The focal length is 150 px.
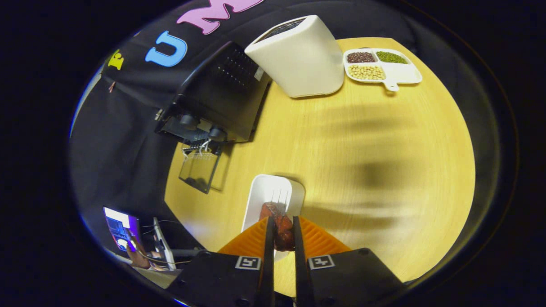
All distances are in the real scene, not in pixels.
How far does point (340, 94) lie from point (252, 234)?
27.9 cm

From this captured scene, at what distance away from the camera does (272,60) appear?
0.191m

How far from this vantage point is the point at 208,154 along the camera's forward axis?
0.427 m

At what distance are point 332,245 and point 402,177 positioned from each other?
145 millimetres

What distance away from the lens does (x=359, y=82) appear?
0.214 metres

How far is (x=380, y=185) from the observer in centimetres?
15.1

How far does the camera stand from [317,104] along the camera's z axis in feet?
0.838

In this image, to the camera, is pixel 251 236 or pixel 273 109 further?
pixel 273 109

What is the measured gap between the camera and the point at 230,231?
28.1 cm

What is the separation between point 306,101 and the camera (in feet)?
0.897

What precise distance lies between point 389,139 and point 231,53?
0.364 metres

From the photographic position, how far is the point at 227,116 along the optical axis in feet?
0.854

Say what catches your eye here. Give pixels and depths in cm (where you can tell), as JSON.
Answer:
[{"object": "lit screen", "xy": [121, 230]}, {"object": "round wooden table", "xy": [373, 171], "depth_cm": 16.3}, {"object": "white divided tray", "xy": [381, 66], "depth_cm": 17.1}, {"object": "white toaster", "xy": [300, 54], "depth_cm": 16.0}, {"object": "black toaster oven", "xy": [219, 95], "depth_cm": 24.2}, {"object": "white plate", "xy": [271, 194], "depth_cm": 23.1}]

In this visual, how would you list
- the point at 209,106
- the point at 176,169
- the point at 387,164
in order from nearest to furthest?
1. the point at 387,164
2. the point at 209,106
3. the point at 176,169

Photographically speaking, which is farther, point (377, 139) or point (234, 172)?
point (234, 172)

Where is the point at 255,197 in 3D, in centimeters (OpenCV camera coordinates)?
(-2.7, 7.6, 21.5)

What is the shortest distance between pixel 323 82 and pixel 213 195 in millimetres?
393

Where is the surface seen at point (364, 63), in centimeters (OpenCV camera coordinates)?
(17.6, -21.0, 19.4)
